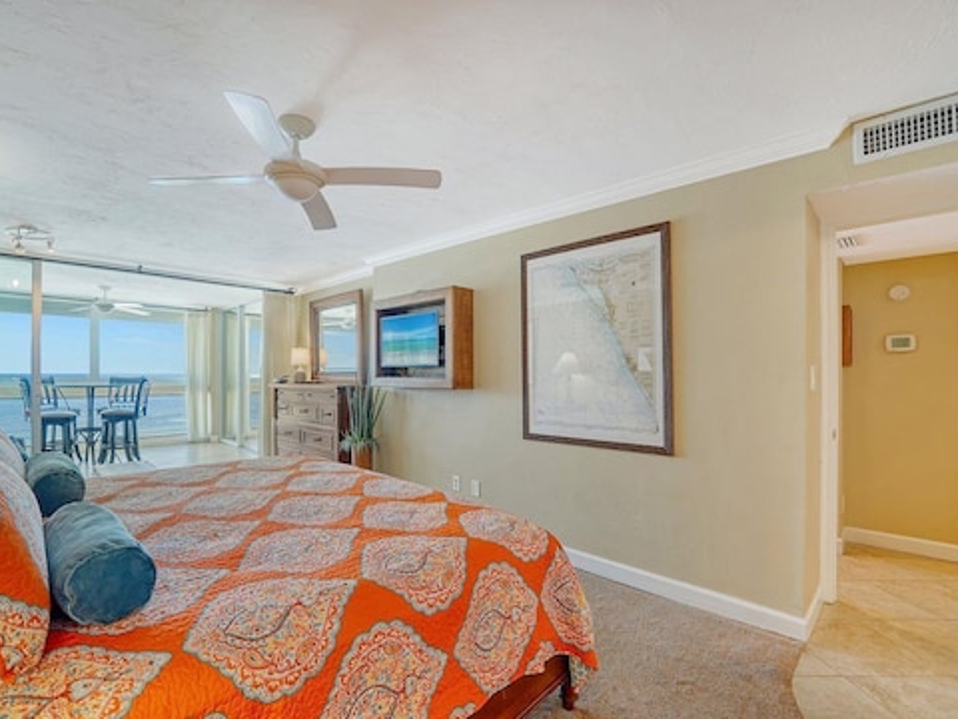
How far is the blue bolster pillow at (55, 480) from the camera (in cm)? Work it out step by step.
Endpoints: (42, 451), (67, 505)
Actual size: about 22.5 cm
Apparent size = sqrt((67 - 42)^2 + (505 - 451)^2) = 60 px
Focal length: about 480 px
Distance from the camera = focal length * actual size / apparent size = 480 * 22.5 / 60 = 180.0 cm
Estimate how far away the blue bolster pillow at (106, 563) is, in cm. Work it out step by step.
Endpoints: (98, 504), (98, 625)
Actual size: about 27.1 cm
Apparent size = 625 - 504 = 121 px
Distance from the camera = focal length * actual size / apparent size = 480 * 27.1 / 121 = 107.5 cm
